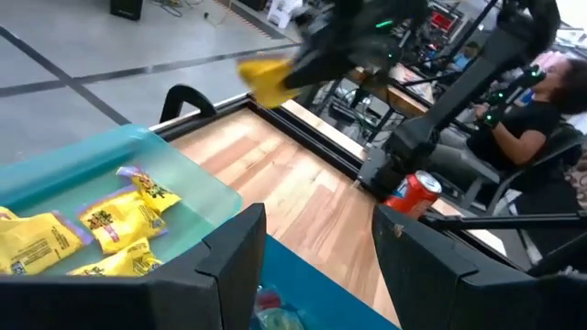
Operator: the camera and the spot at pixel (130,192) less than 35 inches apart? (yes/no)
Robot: Yes
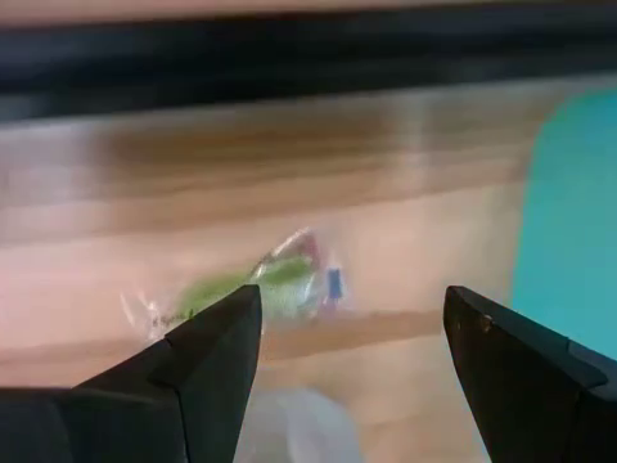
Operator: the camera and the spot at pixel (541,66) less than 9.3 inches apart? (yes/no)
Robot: Yes
